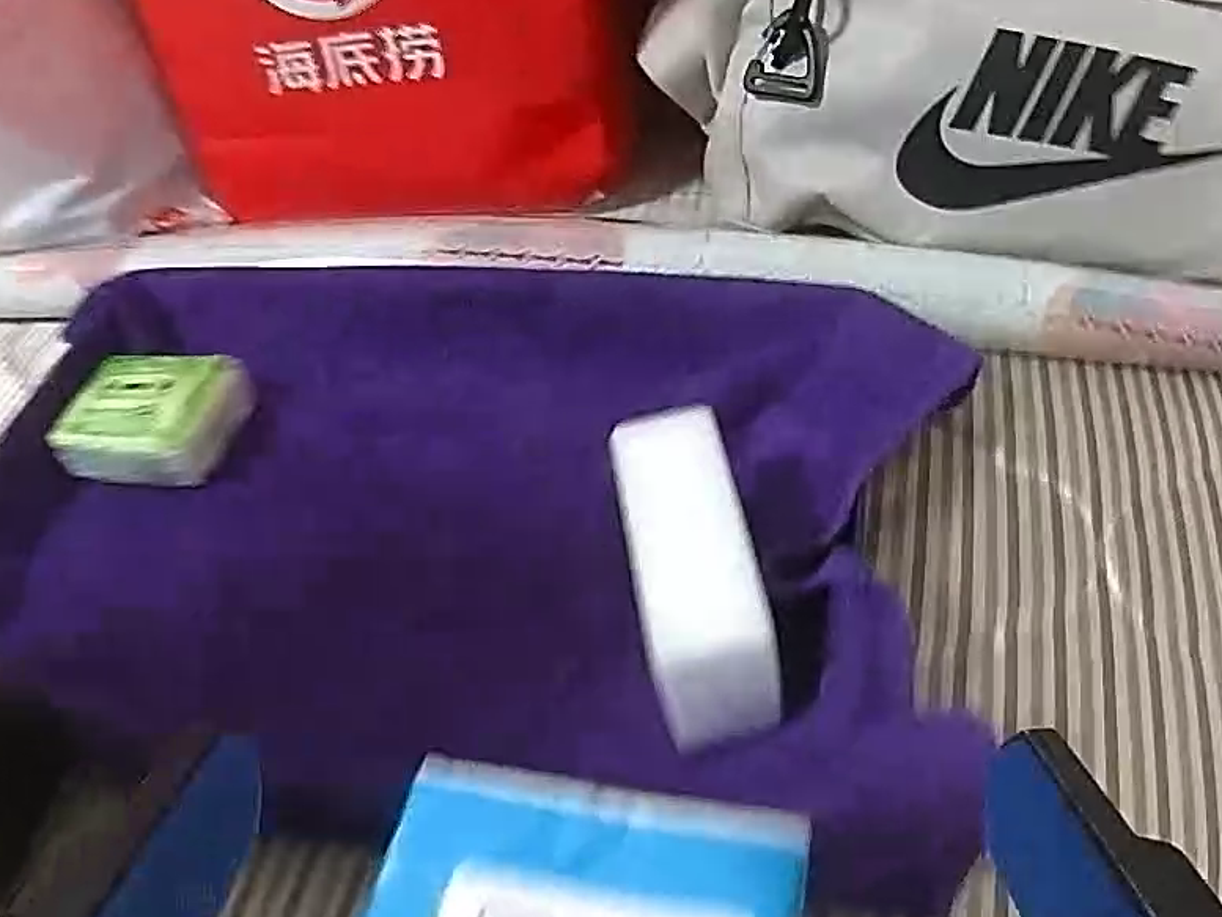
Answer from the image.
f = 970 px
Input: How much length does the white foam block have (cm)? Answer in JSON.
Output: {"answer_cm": 9.2}
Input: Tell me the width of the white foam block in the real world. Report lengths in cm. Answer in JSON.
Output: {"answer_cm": 3.1}
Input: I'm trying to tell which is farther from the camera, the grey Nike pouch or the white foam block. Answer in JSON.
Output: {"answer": "grey Nike pouch"}
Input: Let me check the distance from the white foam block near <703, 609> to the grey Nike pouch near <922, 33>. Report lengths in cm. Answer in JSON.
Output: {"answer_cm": 23.7}
